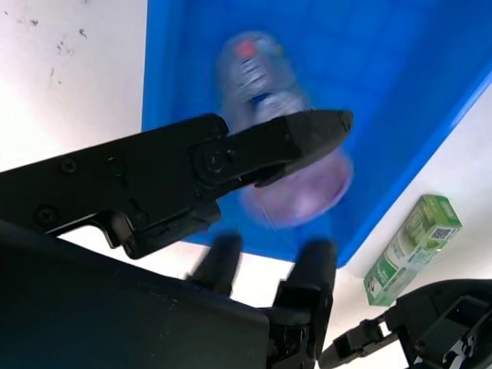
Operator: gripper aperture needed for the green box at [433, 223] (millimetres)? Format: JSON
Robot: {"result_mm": 37}
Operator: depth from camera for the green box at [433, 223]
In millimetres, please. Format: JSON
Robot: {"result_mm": 294}
